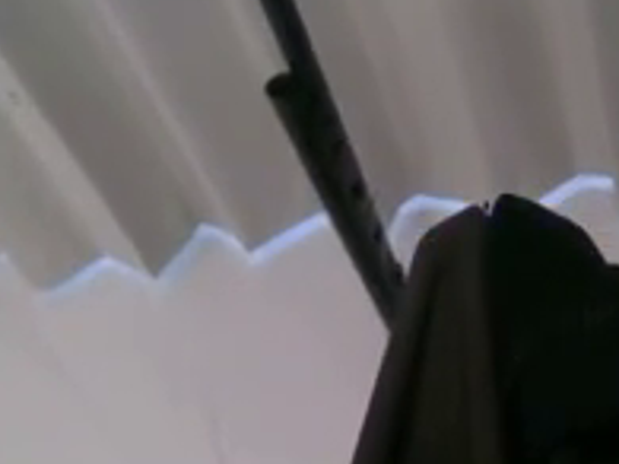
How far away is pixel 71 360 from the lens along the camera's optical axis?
162.3 centimetres

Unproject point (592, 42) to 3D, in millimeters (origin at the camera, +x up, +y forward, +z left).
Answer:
(237, 1280, -358)

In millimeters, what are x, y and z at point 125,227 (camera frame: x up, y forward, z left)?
(5, 1610, 275)

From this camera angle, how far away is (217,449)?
142.8cm

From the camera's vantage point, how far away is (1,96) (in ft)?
4.84

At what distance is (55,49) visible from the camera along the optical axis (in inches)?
55.65

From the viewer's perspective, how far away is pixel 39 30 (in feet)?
4.55

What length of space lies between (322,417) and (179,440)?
0.21 metres

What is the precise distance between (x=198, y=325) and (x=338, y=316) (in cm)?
22.3

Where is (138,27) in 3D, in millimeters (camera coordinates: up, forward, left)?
(262, 1364, 215)

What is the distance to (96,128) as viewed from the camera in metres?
1.51

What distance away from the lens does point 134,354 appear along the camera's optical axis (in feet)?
5.21

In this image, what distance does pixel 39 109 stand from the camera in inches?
57.39

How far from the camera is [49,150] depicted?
152.7 centimetres
